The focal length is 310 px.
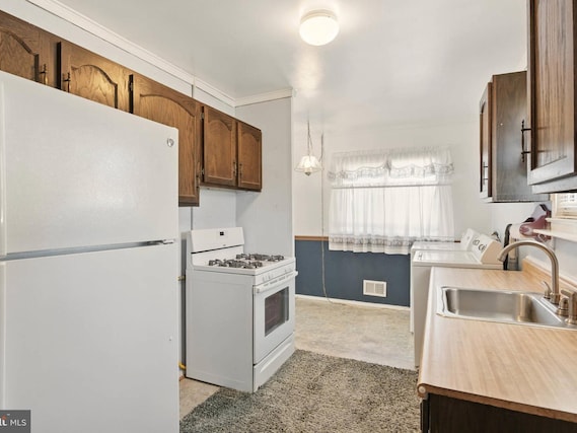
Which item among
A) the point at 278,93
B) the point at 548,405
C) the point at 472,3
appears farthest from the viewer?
the point at 278,93

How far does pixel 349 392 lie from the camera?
2175mm

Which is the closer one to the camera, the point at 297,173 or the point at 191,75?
the point at 191,75

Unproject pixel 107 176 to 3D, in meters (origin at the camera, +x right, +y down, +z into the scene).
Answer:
(-0.67, -0.15, 1.13)

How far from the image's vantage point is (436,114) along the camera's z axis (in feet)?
11.8

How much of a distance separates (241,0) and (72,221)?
4.59ft

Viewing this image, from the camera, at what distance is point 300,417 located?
1.92 meters

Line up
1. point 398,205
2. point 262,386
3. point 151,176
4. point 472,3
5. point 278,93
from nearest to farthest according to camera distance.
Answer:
point 151,176, point 472,3, point 262,386, point 278,93, point 398,205

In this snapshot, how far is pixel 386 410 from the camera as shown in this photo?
1.99 metres

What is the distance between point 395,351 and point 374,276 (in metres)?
1.42

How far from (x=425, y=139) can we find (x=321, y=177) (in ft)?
4.80

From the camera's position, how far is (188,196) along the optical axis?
83.7 inches

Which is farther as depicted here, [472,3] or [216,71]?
[216,71]

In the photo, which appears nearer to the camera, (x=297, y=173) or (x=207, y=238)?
(x=207, y=238)

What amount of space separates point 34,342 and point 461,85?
133 inches

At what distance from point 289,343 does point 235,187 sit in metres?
1.44

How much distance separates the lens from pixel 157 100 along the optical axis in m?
1.93

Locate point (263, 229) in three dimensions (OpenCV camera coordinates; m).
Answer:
(-0.24, 0.13, 2.97)

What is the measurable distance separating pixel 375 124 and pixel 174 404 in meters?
3.72

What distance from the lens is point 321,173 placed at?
458 centimetres

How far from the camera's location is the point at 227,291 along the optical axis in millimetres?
2257

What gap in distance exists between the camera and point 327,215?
4550 mm

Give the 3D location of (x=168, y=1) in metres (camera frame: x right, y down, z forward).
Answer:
(-0.64, -1.15, 1.65)
